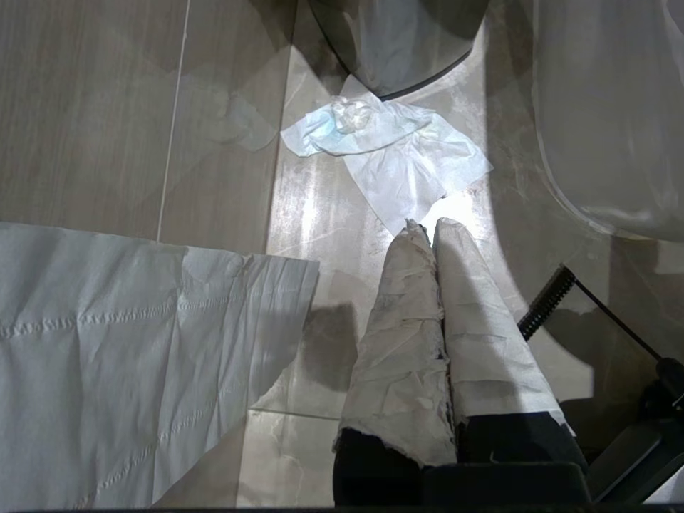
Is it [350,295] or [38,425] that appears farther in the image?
[350,295]

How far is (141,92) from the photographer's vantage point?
0.34 meters

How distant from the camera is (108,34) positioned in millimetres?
300

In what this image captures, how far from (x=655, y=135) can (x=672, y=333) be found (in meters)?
0.39

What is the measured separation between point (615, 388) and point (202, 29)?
0.66 m

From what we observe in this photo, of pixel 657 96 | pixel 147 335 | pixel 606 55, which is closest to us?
pixel 147 335

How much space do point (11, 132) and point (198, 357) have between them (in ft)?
0.49

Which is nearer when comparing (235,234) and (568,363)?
(235,234)

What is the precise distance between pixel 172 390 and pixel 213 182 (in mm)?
297

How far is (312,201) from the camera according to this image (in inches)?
25.70

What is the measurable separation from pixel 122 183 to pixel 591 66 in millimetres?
450

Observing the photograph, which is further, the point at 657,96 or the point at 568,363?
the point at 568,363

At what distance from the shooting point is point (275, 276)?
0.34 metres

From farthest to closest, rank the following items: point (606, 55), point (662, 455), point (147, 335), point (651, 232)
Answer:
point (651, 232)
point (606, 55)
point (662, 455)
point (147, 335)

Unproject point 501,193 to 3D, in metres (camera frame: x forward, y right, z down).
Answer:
(0.630, 0.224, -0.088)

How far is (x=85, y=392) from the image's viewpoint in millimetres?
146

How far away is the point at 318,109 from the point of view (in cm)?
65.6

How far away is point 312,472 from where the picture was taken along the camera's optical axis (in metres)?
0.65

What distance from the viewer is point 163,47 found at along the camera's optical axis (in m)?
0.35

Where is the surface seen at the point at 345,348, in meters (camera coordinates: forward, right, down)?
(0.635, 0.007, 0.126)

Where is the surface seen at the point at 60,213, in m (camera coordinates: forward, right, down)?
(0.286, -0.163, -0.025)

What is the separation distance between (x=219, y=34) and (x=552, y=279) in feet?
1.65

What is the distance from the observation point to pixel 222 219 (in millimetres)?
497
